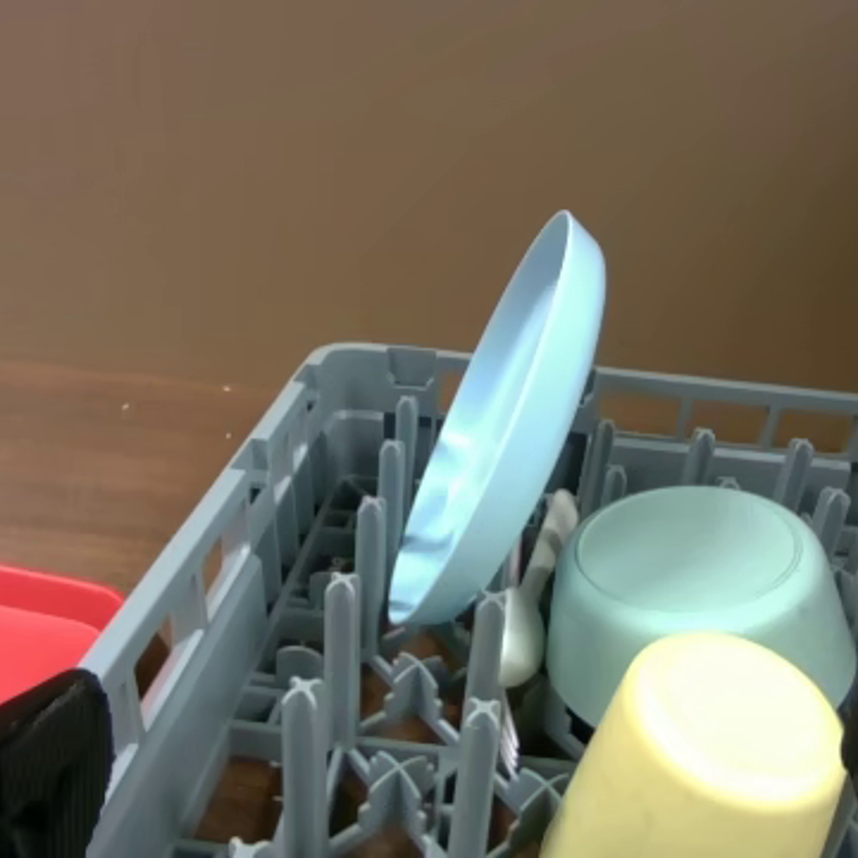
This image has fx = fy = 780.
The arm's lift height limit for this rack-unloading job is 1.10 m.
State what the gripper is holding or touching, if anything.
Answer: Holding nothing; one finger is beside the yellow cup
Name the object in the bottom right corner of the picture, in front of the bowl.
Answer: an upturned yellow cup
Left or right: which way must the jaws travel to line up with the upturned bowl located at <701, 594>?
Answer: right
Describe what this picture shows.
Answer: A grey dish rack on a brown wooden surface holds a light blue plate, an upturned pale green bowl, an upturned yellow cup and some cutlery, with a red object at the left and black gripper fingers at the edges.
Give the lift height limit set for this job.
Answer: 1.10 m
